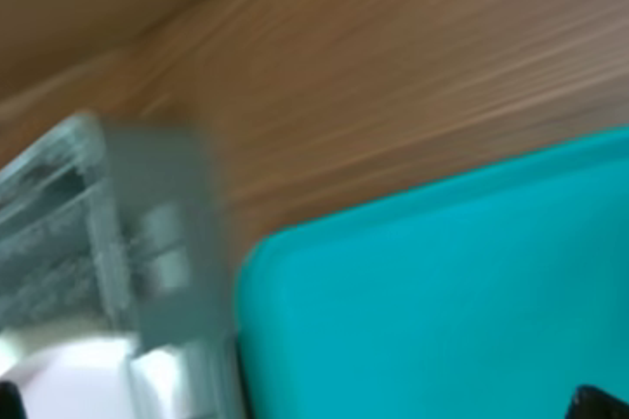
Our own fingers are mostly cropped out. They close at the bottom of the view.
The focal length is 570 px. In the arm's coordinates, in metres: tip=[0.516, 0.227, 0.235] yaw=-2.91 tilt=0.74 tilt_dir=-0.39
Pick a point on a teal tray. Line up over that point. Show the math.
Teal tray: pixel (572, 268)
Spot straight below the gripper: (571, 269)
Error right in the picture ≈ 0.001 m
Error up in the picture ≈ 0.001 m
Picture right, in the arm's axes = (cos(yaw), sin(yaw)) = (cos(-2.91), sin(-2.91)) = (-0.973, -0.230)
Picture up, in the arm's axes = (-sin(yaw), cos(yaw)) = (0.230, -0.973)
Move = error right × picture right + error up × picture up = 0.001 × (-0.973, -0.230) + 0.001 × (0.230, -0.973) = (-0.001, -0.001) m
Goal = tip + move = (0.516, 0.227) + (-0.001, -0.001) = (0.515, 0.226) m
Length of the move = √((-0.001)² + (-0.001)²) = 0.001 m
Lined up before the move (within 0.02 m)? 0.001 < 0.02, so yes
